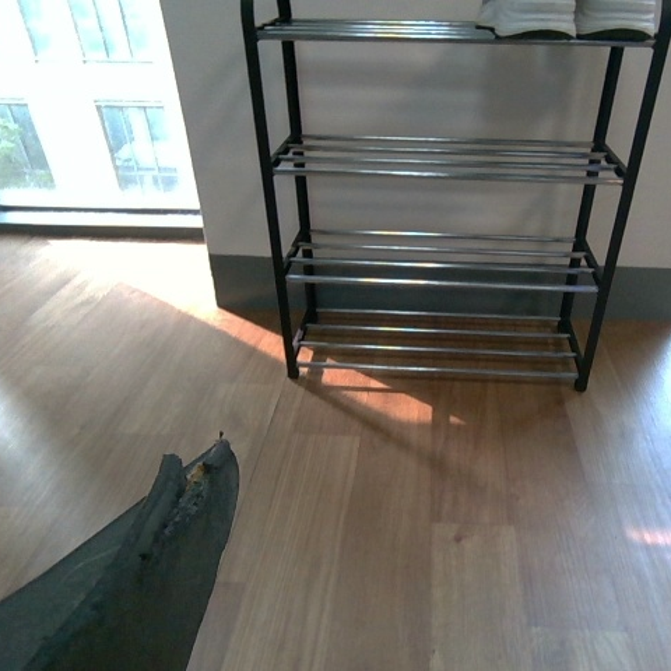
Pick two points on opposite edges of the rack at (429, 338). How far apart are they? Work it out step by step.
Actual size: about 51.4 cm
Edge pixels: (264, 195), (632, 195)
Size in pixels = 632 - 264 = 368 px
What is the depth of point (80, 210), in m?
1.49
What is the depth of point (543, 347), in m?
1.02
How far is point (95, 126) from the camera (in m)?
1.39
